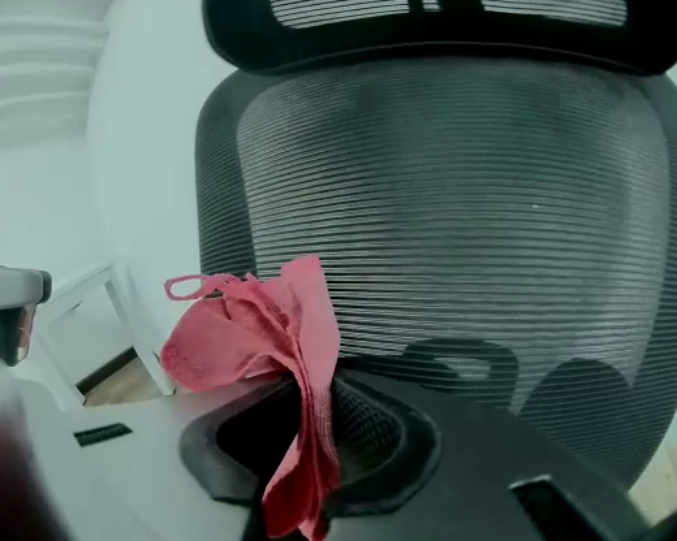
### Can you see the red cloth? True or false?
true

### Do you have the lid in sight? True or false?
false

